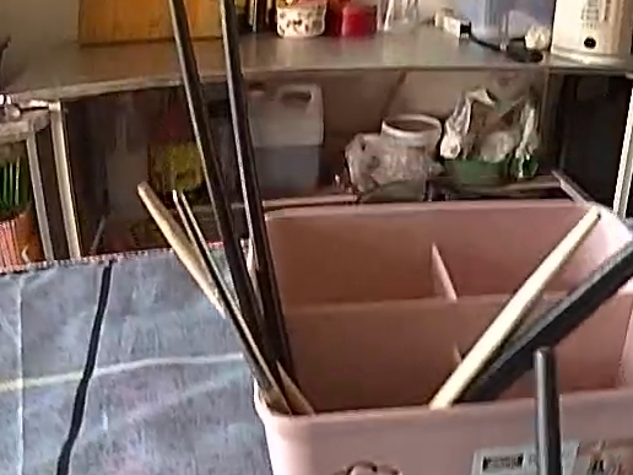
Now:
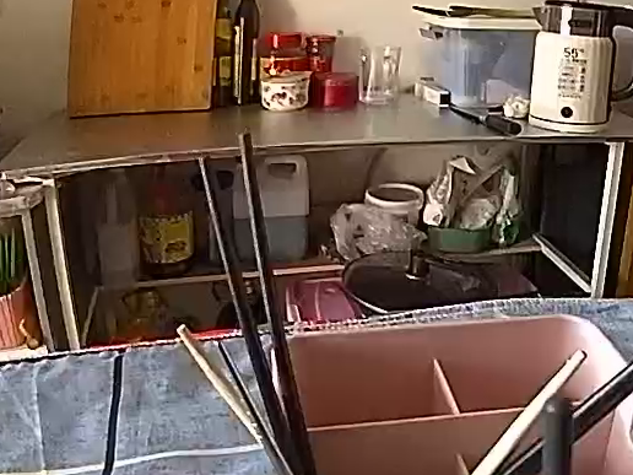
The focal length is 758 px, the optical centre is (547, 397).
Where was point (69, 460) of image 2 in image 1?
[47, 369]
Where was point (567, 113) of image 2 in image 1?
[590, 44]
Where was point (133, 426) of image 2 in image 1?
[116, 334]
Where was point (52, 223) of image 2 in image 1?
[56, 148]
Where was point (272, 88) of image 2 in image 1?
[288, 16]
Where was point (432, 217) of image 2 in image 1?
[449, 149]
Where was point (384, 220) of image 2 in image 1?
[400, 150]
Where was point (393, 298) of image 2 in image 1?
hidden
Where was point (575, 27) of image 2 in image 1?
out of view
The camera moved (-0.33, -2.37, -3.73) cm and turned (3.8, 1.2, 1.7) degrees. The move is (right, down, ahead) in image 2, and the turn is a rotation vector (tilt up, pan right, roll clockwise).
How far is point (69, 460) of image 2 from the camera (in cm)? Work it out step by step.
In image 1: (47, 369)
Lens distortion: too large to triangulate
Depth ~ 42.8 cm
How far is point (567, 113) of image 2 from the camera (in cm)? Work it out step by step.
In image 1: (590, 44)
Lens distortion: too large to triangulate
Depth ~ 128.5 cm
